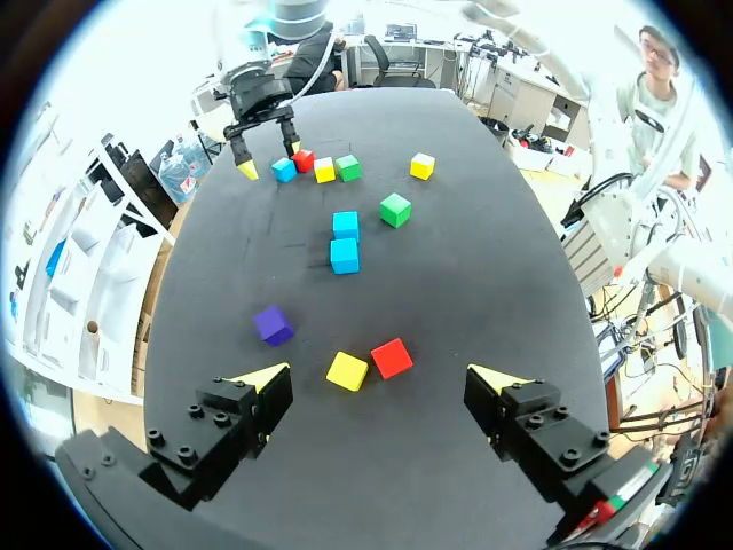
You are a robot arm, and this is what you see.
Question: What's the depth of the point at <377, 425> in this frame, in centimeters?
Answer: That's 21.3 cm.

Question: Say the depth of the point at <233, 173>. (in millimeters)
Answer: It's roughly 409 mm from the lens.

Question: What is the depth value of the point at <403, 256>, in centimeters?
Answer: About 30.3 cm from the camera.

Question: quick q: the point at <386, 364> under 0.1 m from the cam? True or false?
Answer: False

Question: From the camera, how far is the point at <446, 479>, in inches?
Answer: 7.1 in.

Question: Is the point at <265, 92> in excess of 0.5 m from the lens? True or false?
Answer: False

